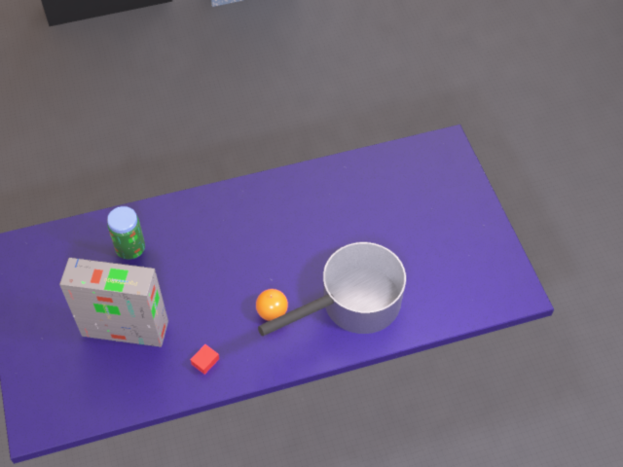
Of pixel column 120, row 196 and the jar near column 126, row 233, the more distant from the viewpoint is pixel column 120, row 196.
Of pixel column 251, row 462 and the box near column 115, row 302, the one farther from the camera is pixel column 251, row 462.
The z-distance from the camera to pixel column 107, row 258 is 2.10 meters.
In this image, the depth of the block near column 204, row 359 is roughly 1.94 meters.
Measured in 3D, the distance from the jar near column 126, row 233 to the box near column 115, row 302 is 0.22 meters.
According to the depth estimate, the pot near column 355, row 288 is 2.05 meters from the camera.
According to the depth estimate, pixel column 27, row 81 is 3.60 meters from the camera.
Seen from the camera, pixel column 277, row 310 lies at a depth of 1.97 meters.
